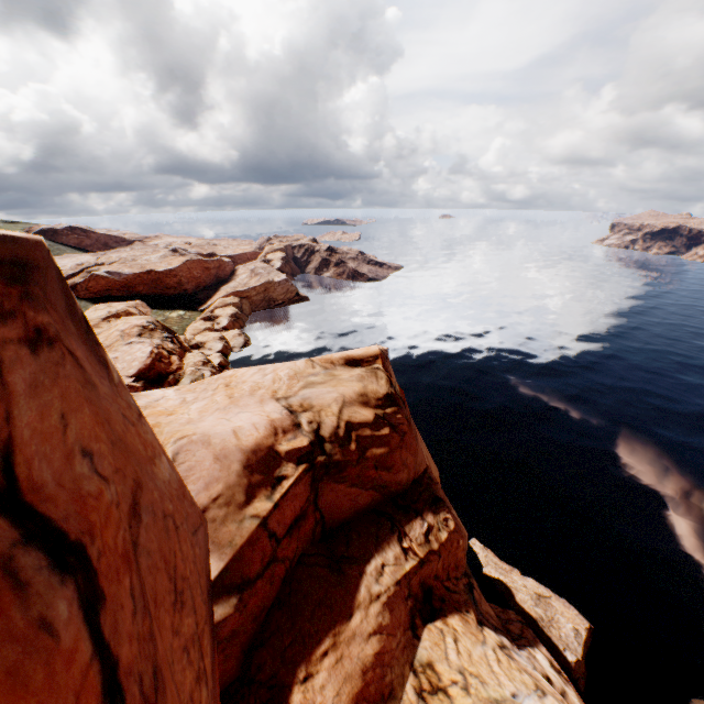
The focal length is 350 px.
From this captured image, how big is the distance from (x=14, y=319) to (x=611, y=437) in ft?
180

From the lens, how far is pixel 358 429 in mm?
15914

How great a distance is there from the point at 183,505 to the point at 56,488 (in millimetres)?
3372

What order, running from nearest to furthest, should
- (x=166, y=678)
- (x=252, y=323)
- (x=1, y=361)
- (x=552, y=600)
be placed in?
(x=1, y=361), (x=166, y=678), (x=552, y=600), (x=252, y=323)

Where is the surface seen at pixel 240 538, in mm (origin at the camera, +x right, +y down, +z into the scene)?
(-3368, 5624, 10617)

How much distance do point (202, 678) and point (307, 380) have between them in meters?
13.4

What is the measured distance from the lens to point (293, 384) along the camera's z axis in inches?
683

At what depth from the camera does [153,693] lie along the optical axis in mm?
2795

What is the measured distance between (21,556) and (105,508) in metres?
1.06

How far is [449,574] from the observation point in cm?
1477

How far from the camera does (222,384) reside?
58.0 ft

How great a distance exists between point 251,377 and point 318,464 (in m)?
6.34

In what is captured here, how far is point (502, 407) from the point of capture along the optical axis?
4944cm

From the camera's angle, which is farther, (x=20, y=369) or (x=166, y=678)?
(x=166, y=678)

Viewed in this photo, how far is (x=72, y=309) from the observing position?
427 centimetres

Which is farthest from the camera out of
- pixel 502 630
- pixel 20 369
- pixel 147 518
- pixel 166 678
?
pixel 502 630

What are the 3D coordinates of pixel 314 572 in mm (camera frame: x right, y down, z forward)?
(-1308, 7602, 12133)

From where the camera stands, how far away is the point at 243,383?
17.4 metres

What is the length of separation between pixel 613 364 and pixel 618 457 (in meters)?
27.3

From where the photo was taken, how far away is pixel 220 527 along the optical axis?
421 inches

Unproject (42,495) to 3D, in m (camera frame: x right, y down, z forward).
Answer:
(-2.22, 1.03, 2.52)

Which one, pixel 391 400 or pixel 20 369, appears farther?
pixel 391 400

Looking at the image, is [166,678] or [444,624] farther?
[444,624]
